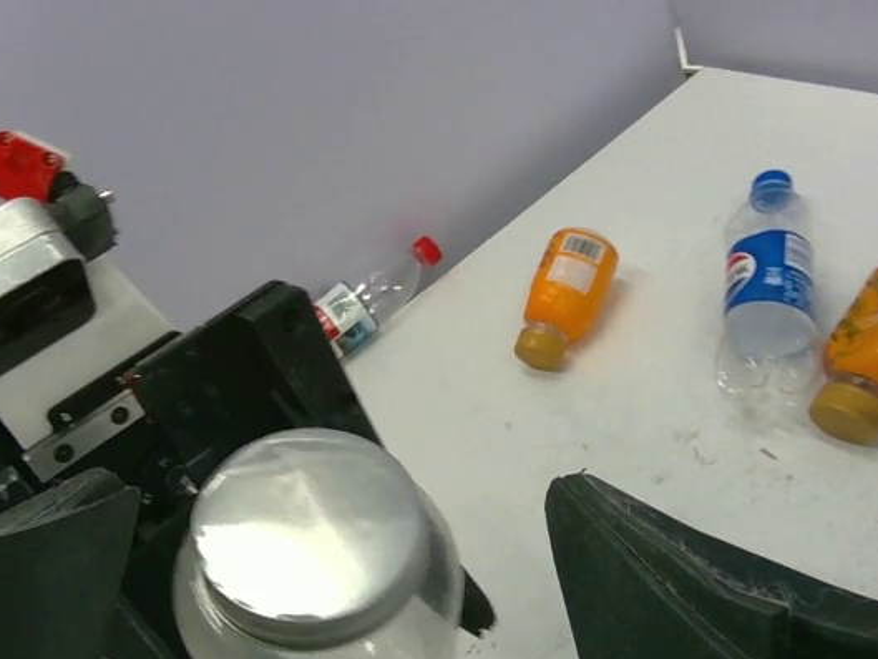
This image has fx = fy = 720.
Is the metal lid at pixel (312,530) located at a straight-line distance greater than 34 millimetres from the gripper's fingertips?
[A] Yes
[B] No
[B] No
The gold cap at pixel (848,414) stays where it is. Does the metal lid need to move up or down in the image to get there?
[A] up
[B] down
[A] up
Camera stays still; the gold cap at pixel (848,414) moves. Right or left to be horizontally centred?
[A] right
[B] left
[B] left
